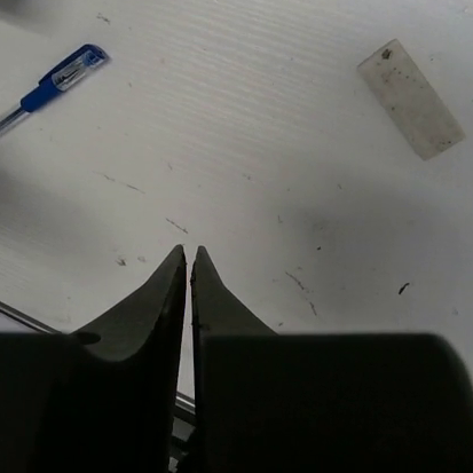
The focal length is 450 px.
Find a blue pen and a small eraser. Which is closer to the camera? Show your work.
Blue pen: pixel (89, 57), depth: about 24.4 cm
Small eraser: pixel (403, 89), depth: about 19.8 cm
Depths: 19.8 < 24.4
Answer: small eraser
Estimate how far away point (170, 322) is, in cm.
8.5
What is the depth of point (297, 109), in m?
0.227
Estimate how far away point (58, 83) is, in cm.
25.7
